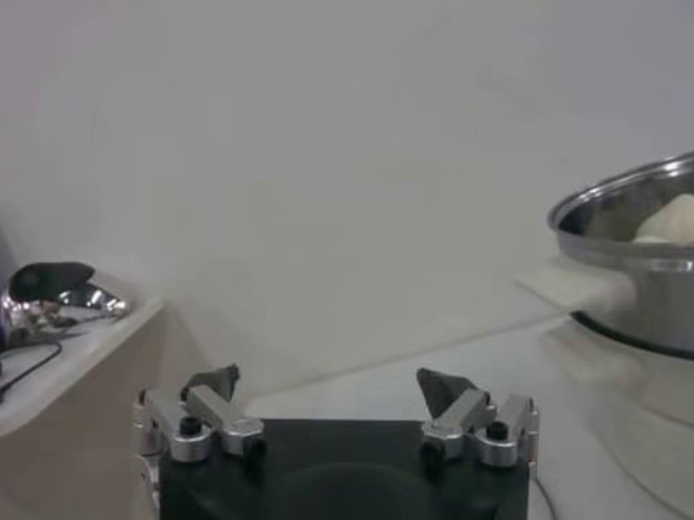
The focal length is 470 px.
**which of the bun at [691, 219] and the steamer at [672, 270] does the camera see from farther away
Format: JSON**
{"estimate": "bun"}

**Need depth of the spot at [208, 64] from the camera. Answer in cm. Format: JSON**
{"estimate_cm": 64.4}

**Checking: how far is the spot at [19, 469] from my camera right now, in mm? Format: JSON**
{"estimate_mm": 803}

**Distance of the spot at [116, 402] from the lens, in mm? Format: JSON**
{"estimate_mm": 768}

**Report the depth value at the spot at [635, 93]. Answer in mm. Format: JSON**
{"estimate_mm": 642}

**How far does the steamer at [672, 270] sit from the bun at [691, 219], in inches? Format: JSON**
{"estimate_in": 6.4}

